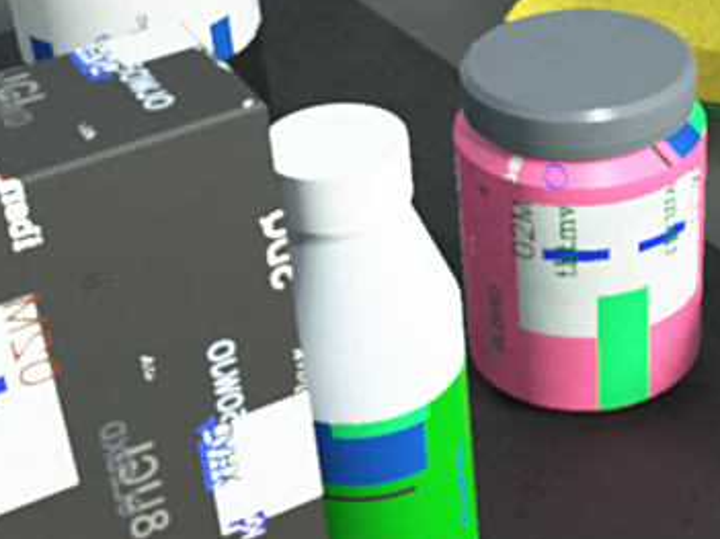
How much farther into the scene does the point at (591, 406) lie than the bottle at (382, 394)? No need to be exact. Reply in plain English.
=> Around 0.11m deeper.
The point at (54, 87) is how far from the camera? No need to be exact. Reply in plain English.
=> Depth: 0.28m.
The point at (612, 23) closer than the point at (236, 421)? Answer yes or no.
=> No.
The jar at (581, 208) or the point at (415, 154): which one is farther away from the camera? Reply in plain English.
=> The point at (415, 154), by depth.
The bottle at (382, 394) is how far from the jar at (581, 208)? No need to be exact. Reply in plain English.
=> Roughly 0.10m.
